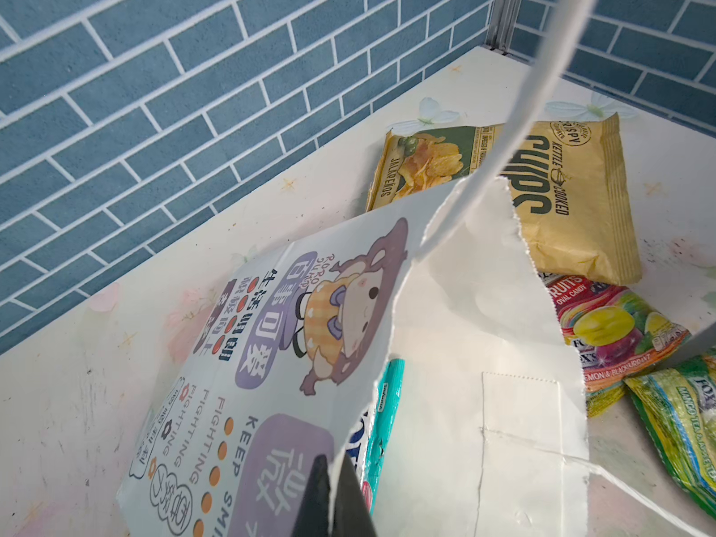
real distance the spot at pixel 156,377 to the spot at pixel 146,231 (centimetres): 22.8
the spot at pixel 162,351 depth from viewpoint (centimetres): 37.5
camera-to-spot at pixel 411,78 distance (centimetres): 60.9
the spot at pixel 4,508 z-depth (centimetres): 29.2
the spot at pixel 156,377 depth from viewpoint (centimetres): 35.7
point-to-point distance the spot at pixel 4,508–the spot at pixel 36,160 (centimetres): 38.5
